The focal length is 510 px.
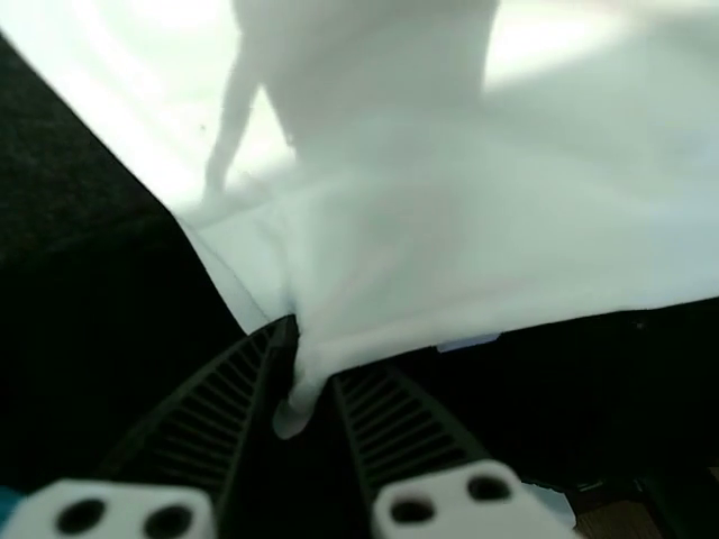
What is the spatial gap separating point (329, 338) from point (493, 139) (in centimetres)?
6.9

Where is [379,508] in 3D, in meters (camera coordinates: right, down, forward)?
(0.005, 0.038, 0.079)

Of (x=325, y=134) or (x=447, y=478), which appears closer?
(x=447, y=478)

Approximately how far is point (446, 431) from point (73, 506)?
0.06m

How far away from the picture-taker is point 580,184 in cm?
14.0

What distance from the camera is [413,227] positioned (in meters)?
0.14

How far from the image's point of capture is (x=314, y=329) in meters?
0.14

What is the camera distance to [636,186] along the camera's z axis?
0.455 feet

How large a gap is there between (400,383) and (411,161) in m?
0.06

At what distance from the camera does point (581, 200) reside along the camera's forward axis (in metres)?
0.14

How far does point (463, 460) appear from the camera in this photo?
0.09m

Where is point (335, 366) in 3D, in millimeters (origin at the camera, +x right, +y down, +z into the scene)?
(-3, 25, 125)

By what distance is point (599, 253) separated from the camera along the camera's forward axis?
14.4cm

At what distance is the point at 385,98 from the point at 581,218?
0.06m

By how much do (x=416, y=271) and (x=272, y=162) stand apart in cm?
5.0

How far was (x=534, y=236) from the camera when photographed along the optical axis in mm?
143

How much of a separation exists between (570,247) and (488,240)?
0.075ft

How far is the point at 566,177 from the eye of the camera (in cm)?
14.0

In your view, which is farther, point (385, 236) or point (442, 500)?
point (385, 236)

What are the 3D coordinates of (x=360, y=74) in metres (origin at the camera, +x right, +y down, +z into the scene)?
(0.003, -0.048, 0.130)
